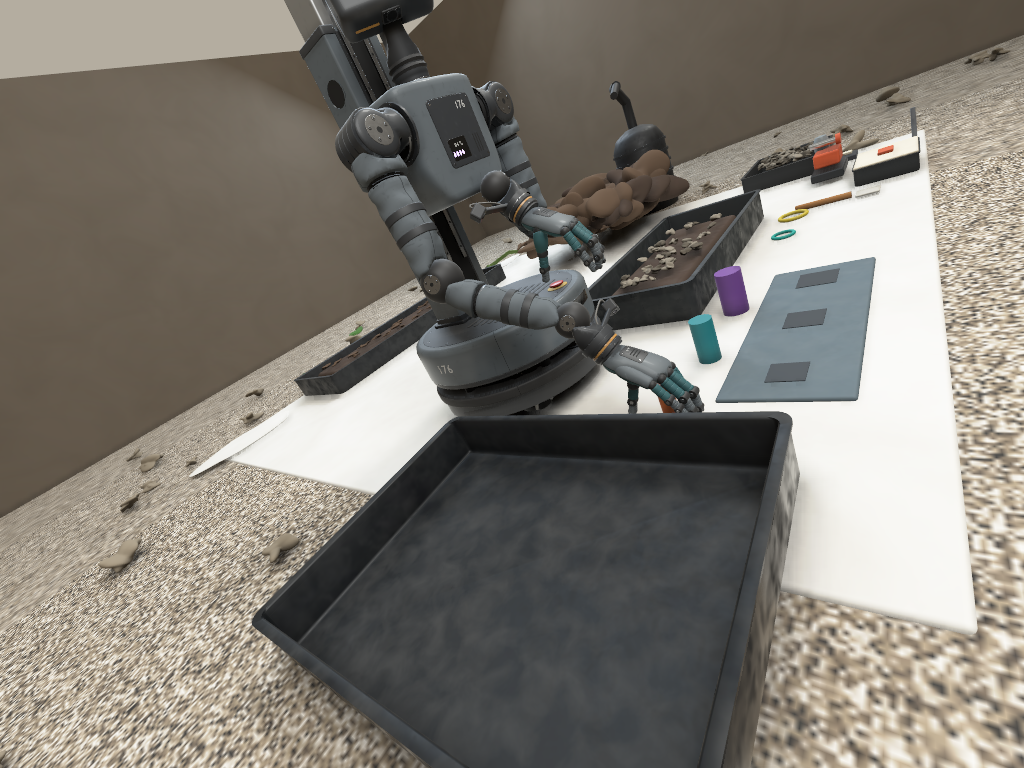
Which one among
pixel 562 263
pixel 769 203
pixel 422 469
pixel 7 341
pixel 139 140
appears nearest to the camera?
pixel 422 469

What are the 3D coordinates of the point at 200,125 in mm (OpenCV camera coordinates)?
(-2387, -1981, 3483)

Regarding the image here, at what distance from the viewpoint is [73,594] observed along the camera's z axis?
48.62 inches

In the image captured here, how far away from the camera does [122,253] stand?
10.211 ft

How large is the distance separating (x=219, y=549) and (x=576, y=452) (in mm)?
926

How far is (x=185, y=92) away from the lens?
3.421m

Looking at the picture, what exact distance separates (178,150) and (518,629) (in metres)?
4.272

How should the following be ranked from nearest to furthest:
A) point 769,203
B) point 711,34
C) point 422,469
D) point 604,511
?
point 604,511
point 422,469
point 769,203
point 711,34

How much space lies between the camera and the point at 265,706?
2.046 feet

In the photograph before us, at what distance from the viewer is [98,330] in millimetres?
3006

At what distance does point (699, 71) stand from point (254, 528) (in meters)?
4.316

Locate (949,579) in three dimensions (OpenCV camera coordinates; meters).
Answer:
(0.401, 0.179, 0.416)

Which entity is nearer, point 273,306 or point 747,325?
point 747,325

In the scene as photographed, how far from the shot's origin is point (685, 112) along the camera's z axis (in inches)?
149.65

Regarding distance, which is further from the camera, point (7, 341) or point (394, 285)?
point (394, 285)

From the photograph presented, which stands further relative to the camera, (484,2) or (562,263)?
(484,2)

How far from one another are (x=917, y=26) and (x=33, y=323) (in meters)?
5.799

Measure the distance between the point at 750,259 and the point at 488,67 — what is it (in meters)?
4.348

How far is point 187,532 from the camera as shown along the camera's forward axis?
1285 mm

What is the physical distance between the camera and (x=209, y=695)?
0.686m

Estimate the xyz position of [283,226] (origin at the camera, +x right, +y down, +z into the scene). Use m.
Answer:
(-1.962, -1.353, 3.903)

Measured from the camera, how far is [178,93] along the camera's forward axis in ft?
11.115

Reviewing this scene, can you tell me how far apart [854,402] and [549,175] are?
4694 mm
